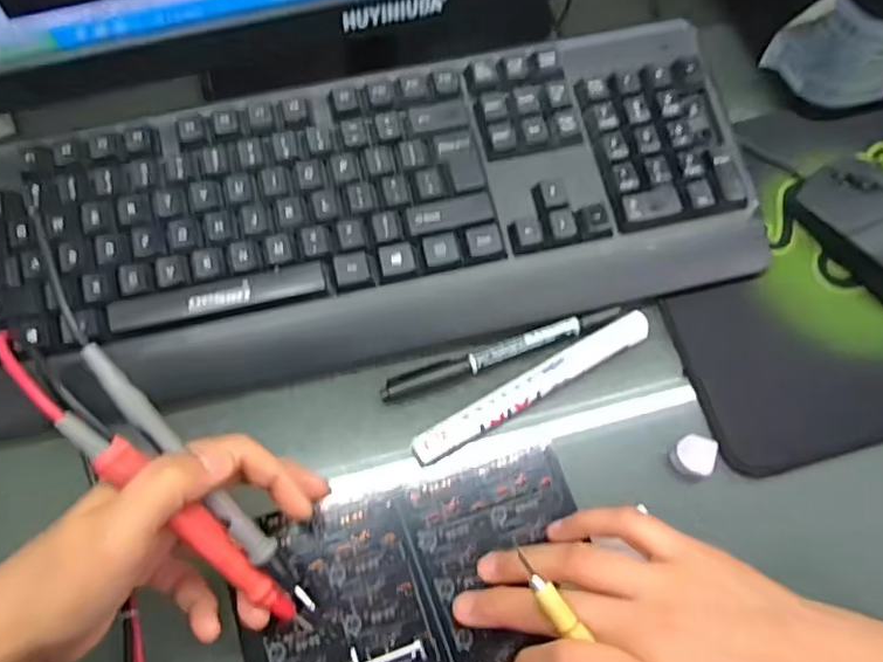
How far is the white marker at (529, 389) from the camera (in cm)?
36.1
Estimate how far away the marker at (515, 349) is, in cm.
37.1
